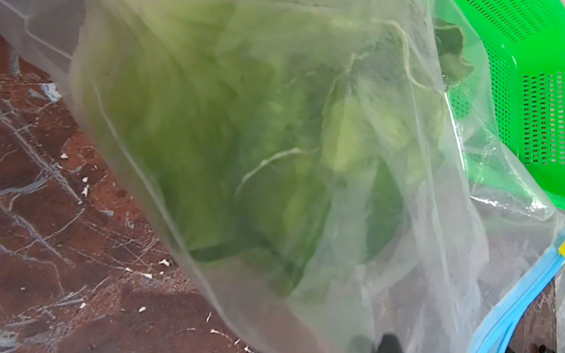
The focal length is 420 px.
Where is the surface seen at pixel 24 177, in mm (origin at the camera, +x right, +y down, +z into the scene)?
(-124, -3, 249)

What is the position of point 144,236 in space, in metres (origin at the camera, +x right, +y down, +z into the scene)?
(-0.077, 0.031, 0.282)

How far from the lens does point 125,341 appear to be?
0.908 ft

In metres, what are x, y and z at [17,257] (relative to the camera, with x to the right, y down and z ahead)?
(-0.124, 0.034, 0.249)

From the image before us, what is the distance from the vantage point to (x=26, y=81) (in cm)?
24.9

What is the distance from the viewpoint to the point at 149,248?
284mm

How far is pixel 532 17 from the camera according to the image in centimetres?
51.2

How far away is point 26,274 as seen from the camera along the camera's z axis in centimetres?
25.0

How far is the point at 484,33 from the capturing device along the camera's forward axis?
21.17 inches

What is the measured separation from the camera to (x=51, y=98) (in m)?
0.256

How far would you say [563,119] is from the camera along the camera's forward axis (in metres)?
0.541

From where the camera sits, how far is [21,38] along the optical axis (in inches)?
9.68
